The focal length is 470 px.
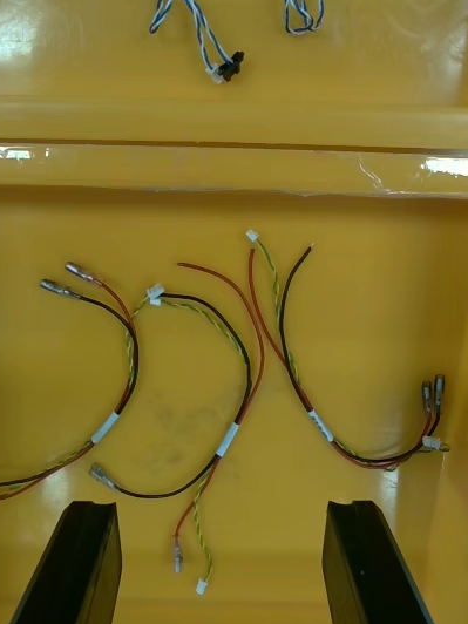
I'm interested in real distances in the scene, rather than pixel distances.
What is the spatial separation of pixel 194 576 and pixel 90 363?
0.160 metres

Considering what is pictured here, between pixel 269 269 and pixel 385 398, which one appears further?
pixel 385 398

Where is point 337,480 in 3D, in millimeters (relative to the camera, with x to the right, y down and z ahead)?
(63, 103, 288)

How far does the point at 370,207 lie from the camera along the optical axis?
0.788ft

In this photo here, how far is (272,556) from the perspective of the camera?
304 millimetres

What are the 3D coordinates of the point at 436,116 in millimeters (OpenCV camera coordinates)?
(75, -72, 168)

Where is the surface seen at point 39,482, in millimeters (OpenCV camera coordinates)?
(-119, 104, 283)

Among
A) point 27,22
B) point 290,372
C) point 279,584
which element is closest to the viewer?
point 27,22

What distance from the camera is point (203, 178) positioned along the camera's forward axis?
17.2 centimetres

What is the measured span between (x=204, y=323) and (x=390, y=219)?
0.370 feet

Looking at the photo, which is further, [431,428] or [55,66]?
[431,428]

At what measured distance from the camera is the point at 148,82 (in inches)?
8.61

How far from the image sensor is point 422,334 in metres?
0.261

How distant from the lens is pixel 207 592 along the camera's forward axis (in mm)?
311

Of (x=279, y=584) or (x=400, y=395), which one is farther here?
(x=279, y=584)

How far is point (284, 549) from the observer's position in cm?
30.3

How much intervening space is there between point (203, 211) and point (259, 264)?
0.134ft

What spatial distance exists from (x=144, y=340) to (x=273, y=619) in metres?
0.207

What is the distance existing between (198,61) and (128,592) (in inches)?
12.76

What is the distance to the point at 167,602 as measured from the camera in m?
0.312

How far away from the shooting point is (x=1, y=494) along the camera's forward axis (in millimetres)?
285

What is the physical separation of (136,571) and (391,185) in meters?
0.281

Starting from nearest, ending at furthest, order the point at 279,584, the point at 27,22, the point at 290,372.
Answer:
the point at 27,22, the point at 290,372, the point at 279,584
